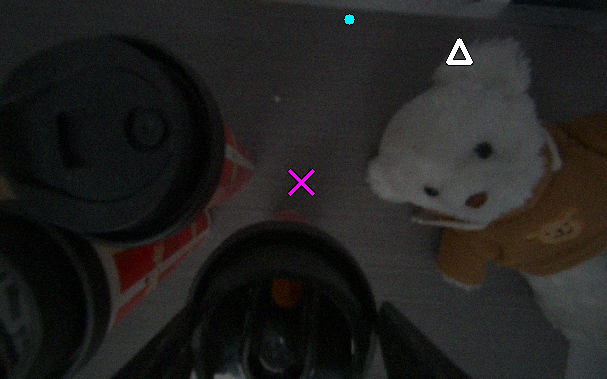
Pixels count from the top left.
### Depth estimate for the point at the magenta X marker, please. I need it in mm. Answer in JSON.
{"value_mm": 268}

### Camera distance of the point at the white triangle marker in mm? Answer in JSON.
{"value_mm": 173}

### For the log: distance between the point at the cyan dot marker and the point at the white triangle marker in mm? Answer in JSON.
{"value_mm": 147}

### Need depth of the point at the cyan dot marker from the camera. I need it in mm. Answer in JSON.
{"value_mm": 265}

